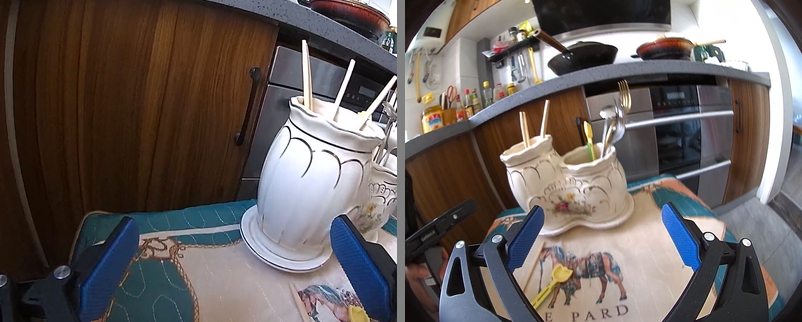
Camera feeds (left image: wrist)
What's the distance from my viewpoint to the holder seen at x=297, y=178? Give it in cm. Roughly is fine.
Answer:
~17 cm
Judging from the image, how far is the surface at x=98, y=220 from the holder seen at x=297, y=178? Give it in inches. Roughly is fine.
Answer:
~8 in
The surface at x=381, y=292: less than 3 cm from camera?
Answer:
No
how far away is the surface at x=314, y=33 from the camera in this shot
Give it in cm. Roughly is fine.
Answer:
~38 cm
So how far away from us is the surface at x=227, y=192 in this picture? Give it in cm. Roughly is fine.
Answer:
~55 cm
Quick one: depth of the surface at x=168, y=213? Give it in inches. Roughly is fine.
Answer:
~10 in
